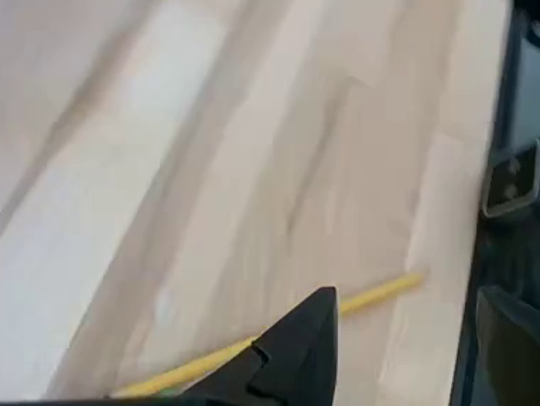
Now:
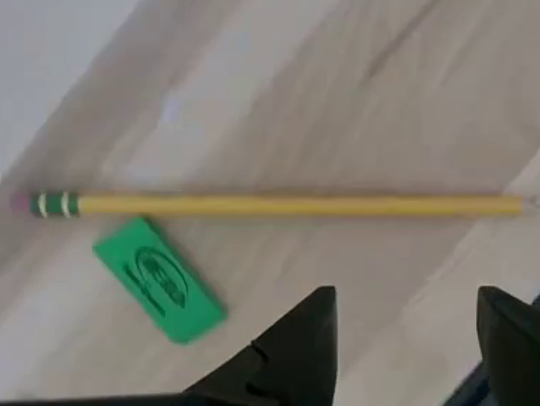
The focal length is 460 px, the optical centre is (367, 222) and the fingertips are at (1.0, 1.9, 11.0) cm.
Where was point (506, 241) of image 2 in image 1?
[422, 303]
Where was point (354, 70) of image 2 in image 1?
[278, 229]
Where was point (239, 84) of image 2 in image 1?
[206, 267]
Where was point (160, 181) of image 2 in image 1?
[169, 358]
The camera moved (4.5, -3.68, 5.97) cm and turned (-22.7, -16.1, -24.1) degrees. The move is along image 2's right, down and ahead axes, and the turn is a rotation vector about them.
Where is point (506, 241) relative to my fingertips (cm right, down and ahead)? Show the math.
Match in image 1: (422, 303)
Lens distortion: small
Without the rotation = (422, 303) rotated by (22.7, 16.1, 24.1) degrees = (557, 167)
Disparity in y = 167 − 241 = -74 px
Pixels from centre = 167 − 222 = -55 px
Depth = (focal length × move down − pixels from centre × move ahead) / disparity = (460 × (-3.68) − (-55) × 5.97) / (-74) = (-1692.8 − (-328.35)) / (-74) = -1364.45 / (-74) = 18.4 cm
Right of the camera = (x − centre x) × depth / focal length = (506 − 367) × 18.4 / 460 = 5.6 cm
Down from the camera = (y − centre y) × depth / focal length = (241 − 222) × 18.4 / 460 = 0.8 cm
From the fingertips = (right, down, depth) − fingertips = (5.6, 0.8, 18.4) − (1.0, 1.9, 11.0) = (4.6, -1.1, 7.4) cm
Between the fingers? no
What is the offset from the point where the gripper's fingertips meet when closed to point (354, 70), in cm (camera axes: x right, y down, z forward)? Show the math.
Match in image 1: (278, 229)
Lens distortion: small
Without the rotation = (278, 229) rotated by (22.7, 16.1, 24.1) degrees = (450, 31)
Disparity in x = 450 − 354 = 96 px
Pixels from centre = 450 − 367 = 83 px
Depth = (focal length × move right − pixels from centre × move ahead) / disparity = (460 × 4.5 − 83 × 5.97) / 96 = (2070 − 495.51) / 96 = 1574.49 / 96 = 16.4 cm
Right of the camera = (x − centre x) × depth / focal length = (354 − 367) × 16.4 / 460 = -0.5 cm
Down from the camera = (y − centre y) × depth / focal length = (70 − 222) × 16.4 / 460 = -5.4 cm
From the fingertips = (right, down, depth) − fingertips = (-0.5, -5.4, 16.4) − (1.0, 1.9, 11.0) = (-1.5, -7.3, 5.4) cm
Between the fingers? no
